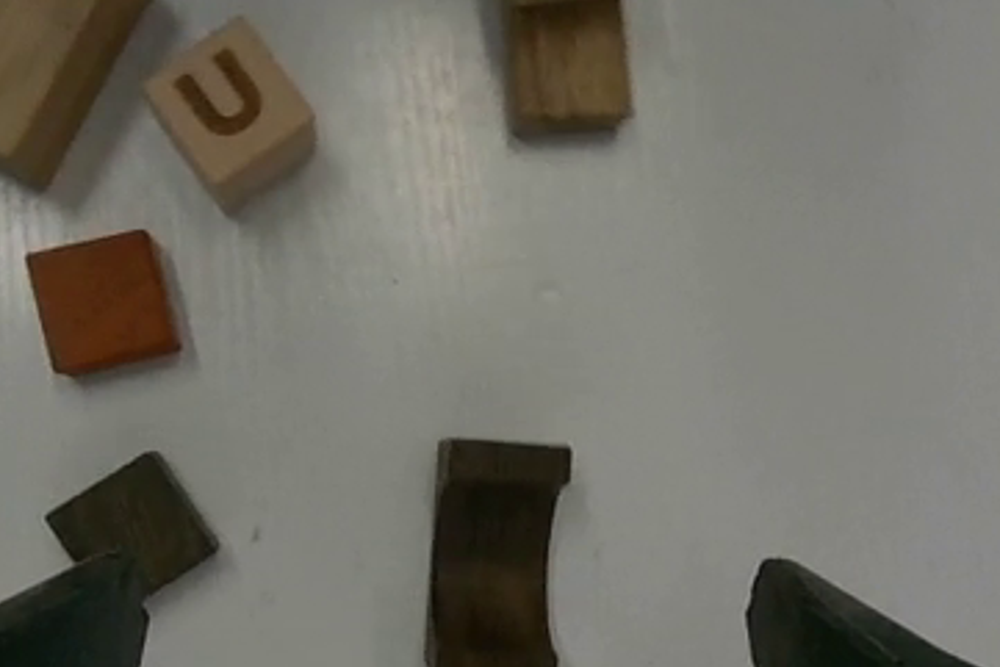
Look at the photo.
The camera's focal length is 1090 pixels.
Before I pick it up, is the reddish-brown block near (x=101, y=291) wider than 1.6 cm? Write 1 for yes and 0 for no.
1
